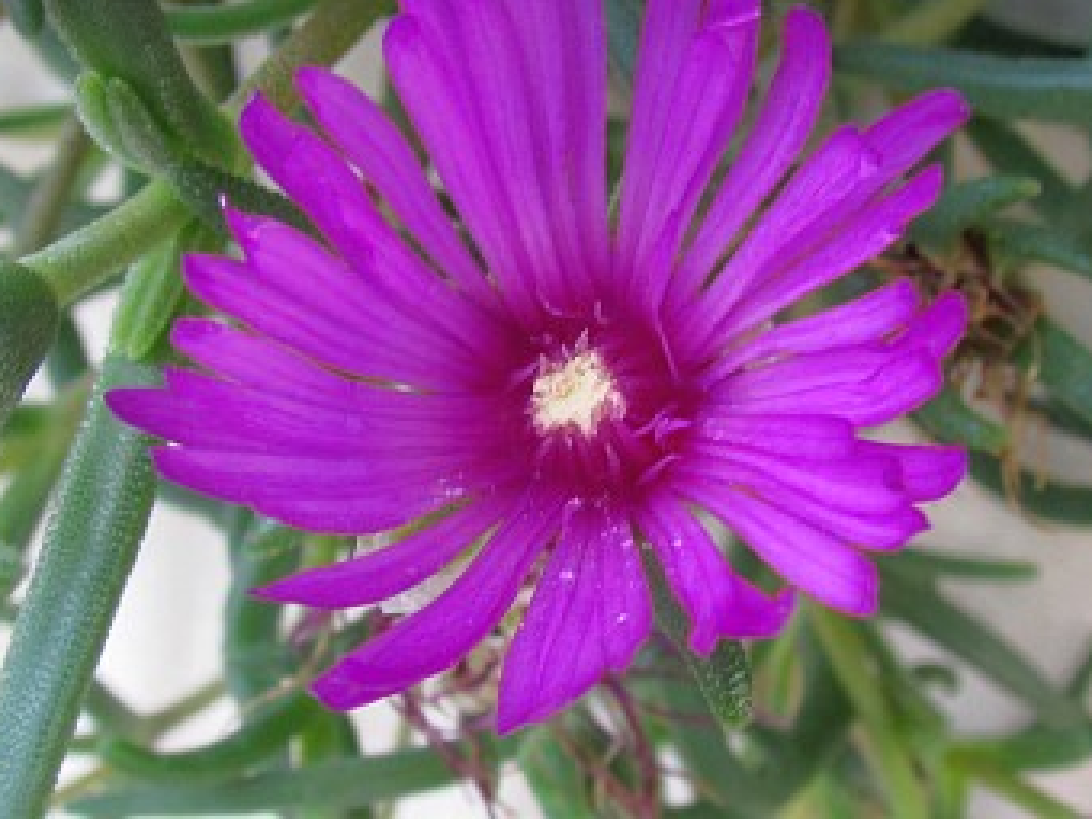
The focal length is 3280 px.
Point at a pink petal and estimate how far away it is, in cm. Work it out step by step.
Pixel: (444, 618)
Edges: (335, 708), (557, 512)
Size in the image = sqrt((557 - 335)^2 + (708 - 512)^2) = 296 px
Physical size ≈ 1.5 cm
Distance = focal length * physical size / size in the image = 3280 * 1.5 / 296 = 16.6 cm
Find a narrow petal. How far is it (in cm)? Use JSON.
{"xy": [563, 72], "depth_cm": 16.9}
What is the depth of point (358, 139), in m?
0.167
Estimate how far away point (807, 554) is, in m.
0.159
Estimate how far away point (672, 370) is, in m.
0.177
